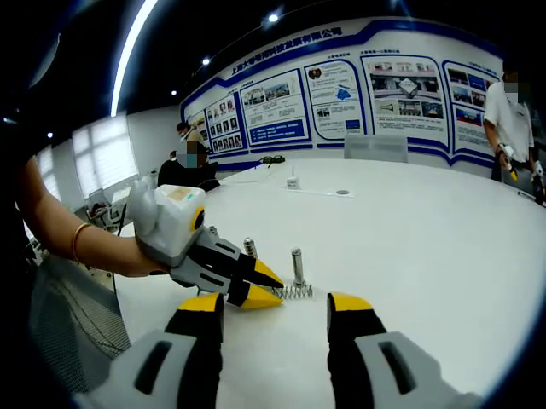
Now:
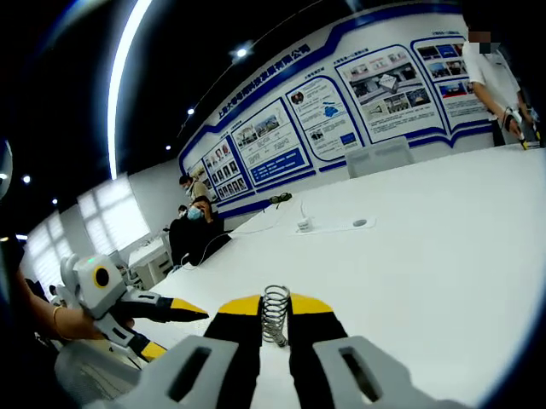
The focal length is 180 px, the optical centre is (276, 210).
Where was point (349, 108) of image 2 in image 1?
[362, 97]
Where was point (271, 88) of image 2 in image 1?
[292, 58]
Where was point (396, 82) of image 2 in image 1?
[415, 89]
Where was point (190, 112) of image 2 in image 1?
[205, 62]
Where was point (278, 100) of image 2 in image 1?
[295, 70]
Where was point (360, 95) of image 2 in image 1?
[377, 88]
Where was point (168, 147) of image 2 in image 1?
[174, 92]
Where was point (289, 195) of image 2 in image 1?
[283, 159]
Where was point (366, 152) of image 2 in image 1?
[366, 142]
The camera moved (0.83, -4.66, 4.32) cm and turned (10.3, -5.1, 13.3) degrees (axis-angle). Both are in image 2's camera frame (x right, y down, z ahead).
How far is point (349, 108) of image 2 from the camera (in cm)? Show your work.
Same point in image 1: (362, 97)
Lens distortion: too large to triangulate
Depth by eye ≈ 170.1 cm
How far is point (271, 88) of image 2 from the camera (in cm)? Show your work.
Same point in image 1: (292, 58)
Lens distortion: too large to triangulate
Depth by eye ≈ 208.8 cm
